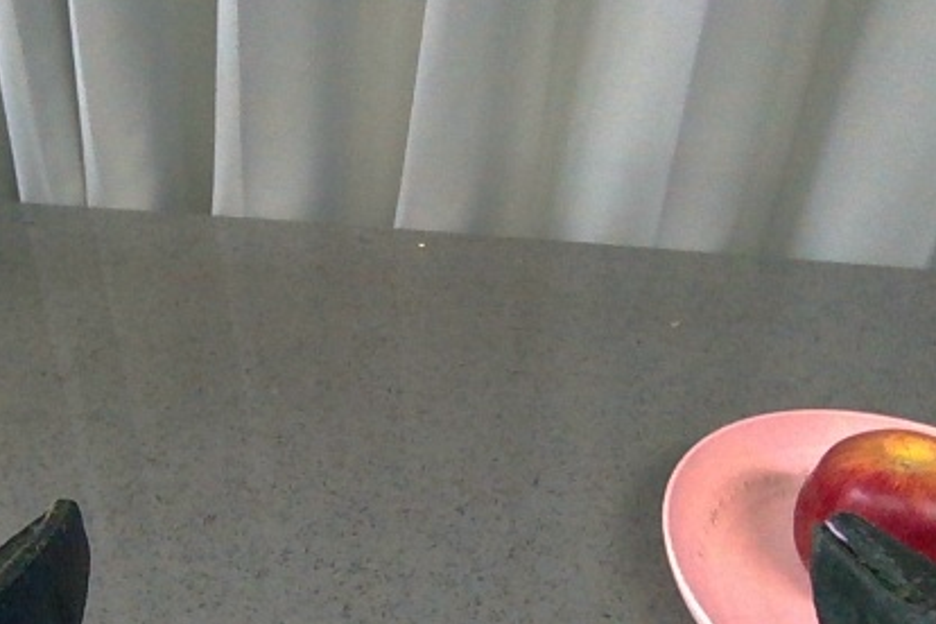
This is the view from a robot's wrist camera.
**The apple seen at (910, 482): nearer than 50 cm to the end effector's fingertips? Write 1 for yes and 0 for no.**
1

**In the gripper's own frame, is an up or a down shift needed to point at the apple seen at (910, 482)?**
down

